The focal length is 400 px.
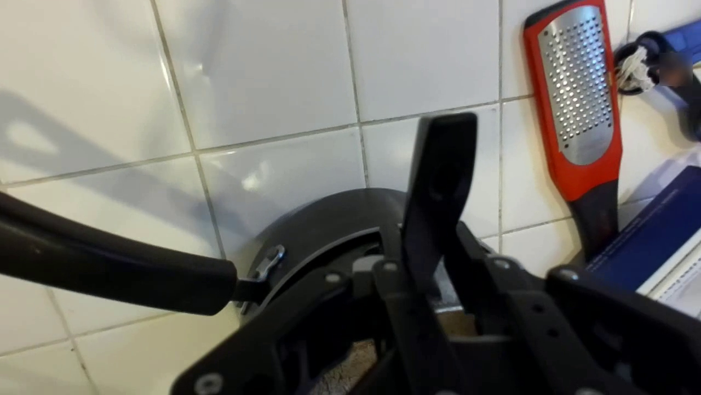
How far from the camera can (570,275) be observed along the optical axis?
0.390 feet

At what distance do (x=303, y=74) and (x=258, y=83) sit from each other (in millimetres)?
29

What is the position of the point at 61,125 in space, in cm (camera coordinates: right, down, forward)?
(-17.3, -4.4, 23.7)

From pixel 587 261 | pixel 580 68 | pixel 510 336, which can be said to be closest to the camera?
pixel 510 336

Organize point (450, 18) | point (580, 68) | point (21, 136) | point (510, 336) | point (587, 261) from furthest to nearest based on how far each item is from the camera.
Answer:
1. point (587, 261)
2. point (580, 68)
3. point (450, 18)
4. point (21, 136)
5. point (510, 336)

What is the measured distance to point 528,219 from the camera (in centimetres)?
34.8

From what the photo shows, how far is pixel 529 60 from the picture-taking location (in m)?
0.296

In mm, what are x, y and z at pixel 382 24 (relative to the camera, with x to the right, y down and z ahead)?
(19, -115, 264)

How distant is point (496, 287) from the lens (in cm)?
11.5

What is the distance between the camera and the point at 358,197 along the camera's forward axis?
290 mm

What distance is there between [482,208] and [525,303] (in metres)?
0.241

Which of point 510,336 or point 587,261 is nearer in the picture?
point 510,336

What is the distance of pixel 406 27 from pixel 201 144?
0.511 ft

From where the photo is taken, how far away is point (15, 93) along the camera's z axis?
0.744 feet

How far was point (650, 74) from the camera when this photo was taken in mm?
310

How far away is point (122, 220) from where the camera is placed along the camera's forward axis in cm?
26.4

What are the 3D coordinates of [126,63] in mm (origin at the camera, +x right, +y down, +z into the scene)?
(-133, -80, 236)

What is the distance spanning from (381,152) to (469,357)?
0.215 m

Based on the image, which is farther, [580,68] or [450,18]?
[580,68]

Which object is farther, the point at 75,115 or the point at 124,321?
the point at 124,321

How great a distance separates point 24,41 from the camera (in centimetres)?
22.0

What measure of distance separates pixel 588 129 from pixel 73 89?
0.359 meters

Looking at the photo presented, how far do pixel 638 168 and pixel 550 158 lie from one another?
0.339 feet
